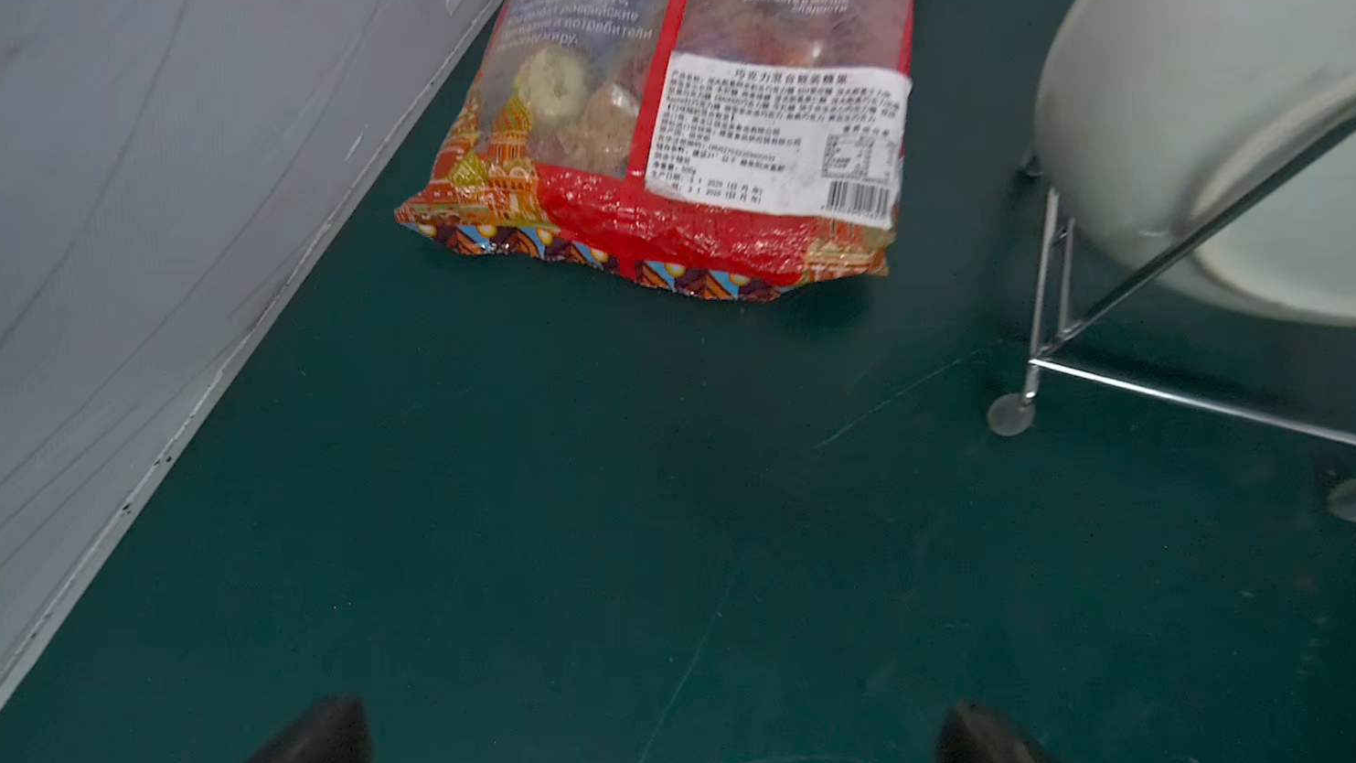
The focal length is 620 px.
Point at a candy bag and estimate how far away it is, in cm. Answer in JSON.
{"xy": [673, 141], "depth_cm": 24.8}
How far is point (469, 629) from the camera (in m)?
0.23
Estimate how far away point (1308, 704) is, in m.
0.19
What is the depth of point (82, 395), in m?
0.27
